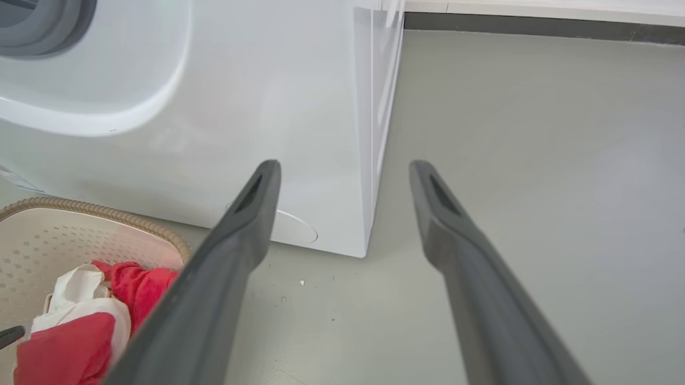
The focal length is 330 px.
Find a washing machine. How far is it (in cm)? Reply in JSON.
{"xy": [152, 52], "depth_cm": 23.7}
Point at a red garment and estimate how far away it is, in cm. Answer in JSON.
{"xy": [63, 356], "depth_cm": 30.7}
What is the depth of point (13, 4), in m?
0.303
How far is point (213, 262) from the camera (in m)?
0.072
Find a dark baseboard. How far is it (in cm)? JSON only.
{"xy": [437, 22], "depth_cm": 77.2}
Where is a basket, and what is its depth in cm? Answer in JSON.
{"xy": [45, 235], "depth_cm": 40.9}
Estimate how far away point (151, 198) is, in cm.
41.8
